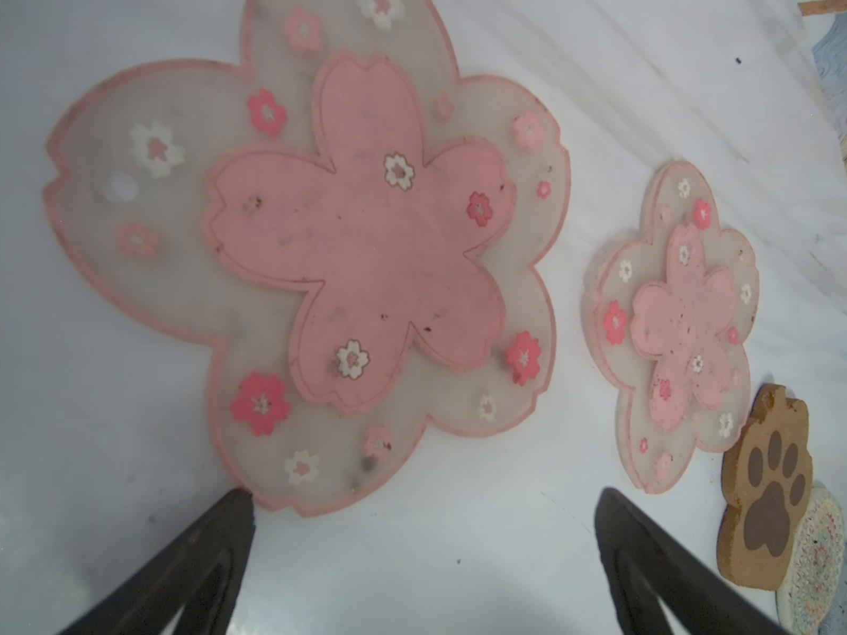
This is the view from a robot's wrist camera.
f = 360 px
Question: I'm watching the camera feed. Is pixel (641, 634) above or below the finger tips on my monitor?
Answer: below

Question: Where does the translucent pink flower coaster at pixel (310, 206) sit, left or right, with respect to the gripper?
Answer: left

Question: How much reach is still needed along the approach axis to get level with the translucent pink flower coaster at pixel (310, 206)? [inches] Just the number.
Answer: 1.7

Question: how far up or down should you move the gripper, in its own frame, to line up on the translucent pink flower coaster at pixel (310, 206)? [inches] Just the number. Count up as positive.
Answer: 2.6

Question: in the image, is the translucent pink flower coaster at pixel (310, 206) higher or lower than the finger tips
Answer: higher

